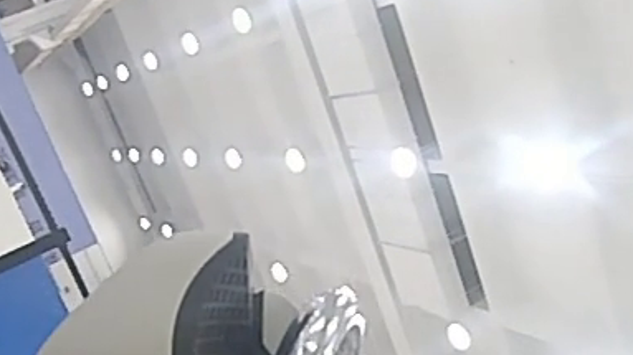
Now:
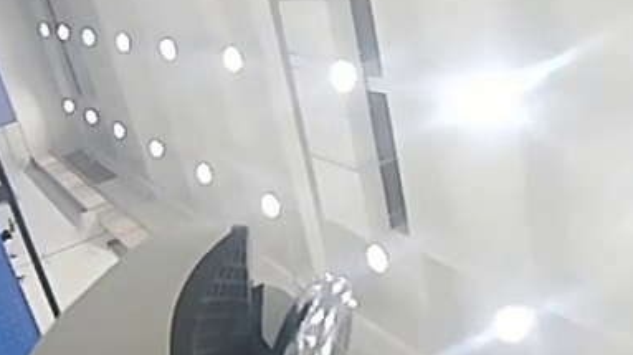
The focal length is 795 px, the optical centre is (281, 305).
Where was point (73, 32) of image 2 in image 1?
[143, 153]
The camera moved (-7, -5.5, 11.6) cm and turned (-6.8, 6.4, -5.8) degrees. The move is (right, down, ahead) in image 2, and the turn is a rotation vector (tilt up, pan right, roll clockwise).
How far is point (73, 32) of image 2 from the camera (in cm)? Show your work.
Same point in image 1: (143, 153)
Lens distortion: small
With the camera's turn undone = (143, 153) rotated by (6.8, -6.4, 5.8) degrees = (66, 28)
Disparity in x = 66 − 73 = -7 px, too small to triangulate
Depth by eye ≈ 982.9 cm
